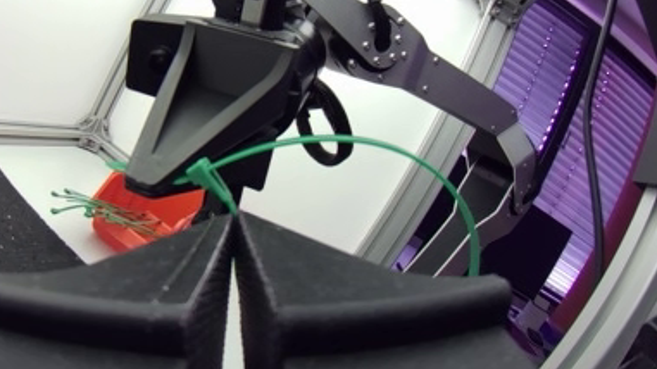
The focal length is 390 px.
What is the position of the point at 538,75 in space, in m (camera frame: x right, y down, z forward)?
(1.499, -0.659, 2.367)

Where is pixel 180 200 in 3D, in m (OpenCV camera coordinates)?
(-0.290, 0.038, 0.736)

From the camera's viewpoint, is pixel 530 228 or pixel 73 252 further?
pixel 530 228

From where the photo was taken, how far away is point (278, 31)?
6.28 inches

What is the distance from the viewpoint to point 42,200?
536 millimetres

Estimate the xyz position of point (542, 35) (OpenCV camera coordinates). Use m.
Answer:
(1.571, -0.931, 2.331)

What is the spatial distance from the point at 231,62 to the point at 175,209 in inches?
26.04

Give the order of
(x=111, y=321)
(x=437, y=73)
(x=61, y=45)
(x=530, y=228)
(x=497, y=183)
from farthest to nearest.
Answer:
1. (x=530, y=228)
2. (x=61, y=45)
3. (x=497, y=183)
4. (x=437, y=73)
5. (x=111, y=321)

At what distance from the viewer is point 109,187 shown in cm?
55.0

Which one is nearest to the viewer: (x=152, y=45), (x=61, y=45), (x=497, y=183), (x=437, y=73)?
(x=152, y=45)

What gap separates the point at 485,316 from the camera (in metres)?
0.05

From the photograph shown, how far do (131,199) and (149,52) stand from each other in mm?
545

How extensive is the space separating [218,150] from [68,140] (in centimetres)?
86.6

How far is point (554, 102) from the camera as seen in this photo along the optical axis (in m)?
2.38

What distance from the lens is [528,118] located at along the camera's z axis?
94.88 inches

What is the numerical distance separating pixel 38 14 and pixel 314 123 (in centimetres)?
60.3

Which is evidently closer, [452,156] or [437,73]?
[437,73]

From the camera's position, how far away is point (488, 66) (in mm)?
727

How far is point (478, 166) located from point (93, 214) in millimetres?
520

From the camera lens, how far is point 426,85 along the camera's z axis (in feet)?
1.06

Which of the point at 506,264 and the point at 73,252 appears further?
the point at 506,264

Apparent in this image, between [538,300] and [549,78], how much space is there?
1.49 metres

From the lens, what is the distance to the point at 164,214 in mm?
743
